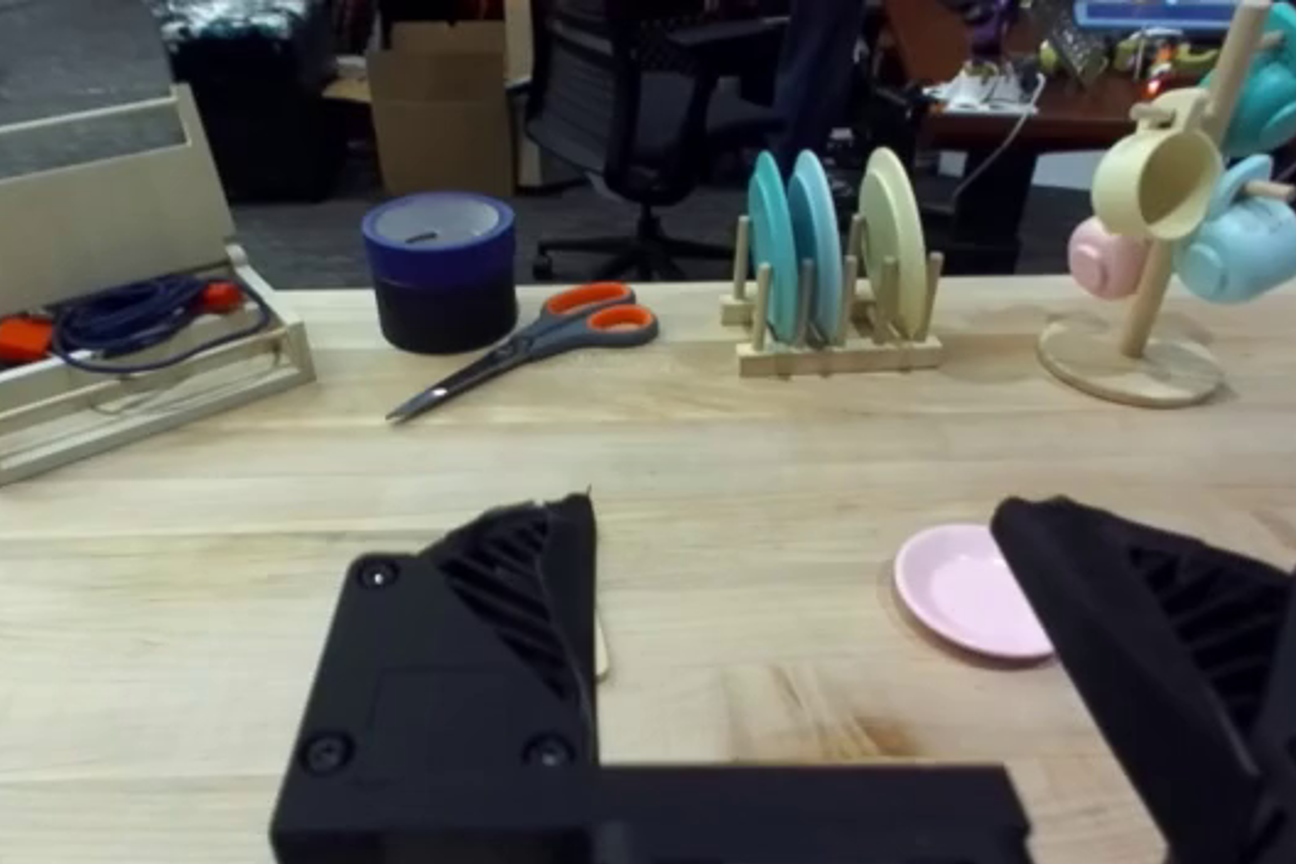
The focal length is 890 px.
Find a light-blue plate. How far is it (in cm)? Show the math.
Pixel: (767, 195)
Edge pixels: (761, 153), (785, 343)
Span in pixels = √((785 - 761)² + (343 - 153)²) = 192 px
Real span ≈ 11.1 cm
Distance = focal length · real span / span in pixels = 890 · 11.1 / 192 = 51.5 cm
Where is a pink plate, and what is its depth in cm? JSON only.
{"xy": [958, 590], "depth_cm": 39.7}
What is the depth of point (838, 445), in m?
0.49
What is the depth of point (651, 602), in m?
0.40
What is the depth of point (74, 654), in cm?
38.0
